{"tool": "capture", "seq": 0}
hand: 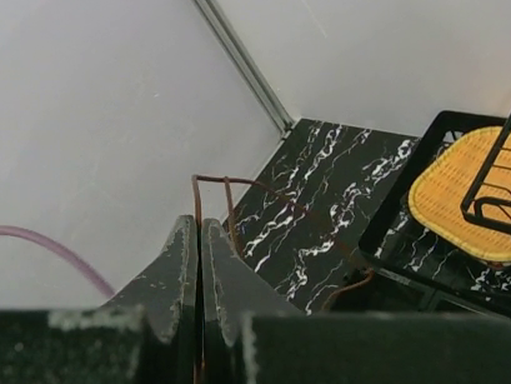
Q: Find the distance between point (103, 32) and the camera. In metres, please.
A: 0.808 metres
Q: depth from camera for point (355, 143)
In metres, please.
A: 0.980 metres
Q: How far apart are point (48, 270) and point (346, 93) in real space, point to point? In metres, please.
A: 0.639 metres
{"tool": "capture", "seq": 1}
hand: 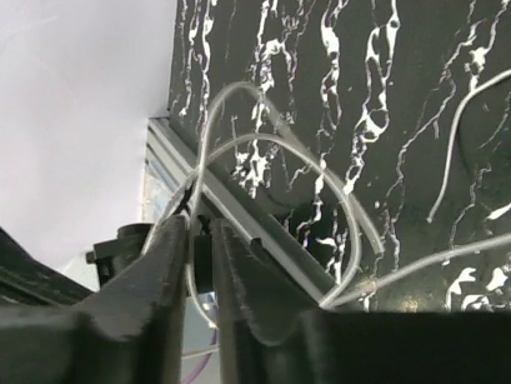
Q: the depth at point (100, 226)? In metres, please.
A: 0.817 metres
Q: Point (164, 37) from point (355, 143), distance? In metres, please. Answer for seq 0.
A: 0.421 metres
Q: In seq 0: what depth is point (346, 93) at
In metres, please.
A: 0.934 metres
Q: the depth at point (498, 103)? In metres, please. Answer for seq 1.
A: 0.267 metres
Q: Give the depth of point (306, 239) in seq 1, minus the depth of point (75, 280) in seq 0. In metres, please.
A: -0.462 metres
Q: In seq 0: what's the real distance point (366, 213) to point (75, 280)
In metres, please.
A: 0.541 metres
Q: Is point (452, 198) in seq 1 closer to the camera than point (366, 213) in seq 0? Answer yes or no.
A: Yes
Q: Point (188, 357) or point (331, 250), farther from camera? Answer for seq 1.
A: Point (188, 357)
